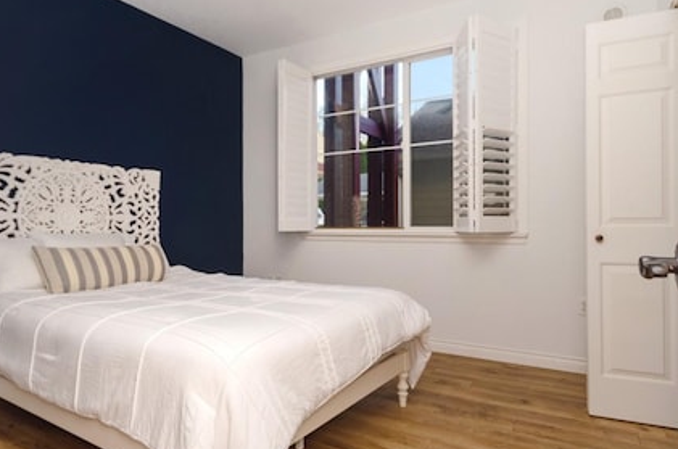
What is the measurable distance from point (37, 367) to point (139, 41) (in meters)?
2.76

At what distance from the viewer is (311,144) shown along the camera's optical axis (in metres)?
4.41

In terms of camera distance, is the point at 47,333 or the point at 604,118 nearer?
the point at 47,333

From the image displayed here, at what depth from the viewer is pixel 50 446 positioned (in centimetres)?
201

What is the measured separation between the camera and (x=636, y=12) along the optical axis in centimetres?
327

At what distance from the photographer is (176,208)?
3970mm

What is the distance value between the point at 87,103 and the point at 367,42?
237 centimetres

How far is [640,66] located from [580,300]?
5.03 feet

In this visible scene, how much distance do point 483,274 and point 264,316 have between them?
7.42 feet

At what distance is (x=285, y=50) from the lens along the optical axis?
179 inches

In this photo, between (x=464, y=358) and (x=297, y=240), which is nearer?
(x=464, y=358)

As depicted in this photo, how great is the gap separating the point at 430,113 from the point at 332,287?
1971mm

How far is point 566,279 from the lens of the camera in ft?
11.3

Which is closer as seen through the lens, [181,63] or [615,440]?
[615,440]

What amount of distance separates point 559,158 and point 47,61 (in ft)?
11.7

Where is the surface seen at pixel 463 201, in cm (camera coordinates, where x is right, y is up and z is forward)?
(84, 16, 342)

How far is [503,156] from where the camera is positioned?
3.47 m

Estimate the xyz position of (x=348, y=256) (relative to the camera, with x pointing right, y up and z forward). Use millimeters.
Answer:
(63, -286, 4229)

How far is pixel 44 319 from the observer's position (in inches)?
74.0

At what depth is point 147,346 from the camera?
1.51m

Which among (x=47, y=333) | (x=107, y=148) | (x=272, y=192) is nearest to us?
(x=47, y=333)

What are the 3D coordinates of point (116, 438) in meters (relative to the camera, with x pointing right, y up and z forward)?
(-0.80, -0.77, 1.58)

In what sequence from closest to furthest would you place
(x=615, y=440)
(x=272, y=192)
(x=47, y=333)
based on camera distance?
(x=47, y=333), (x=615, y=440), (x=272, y=192)
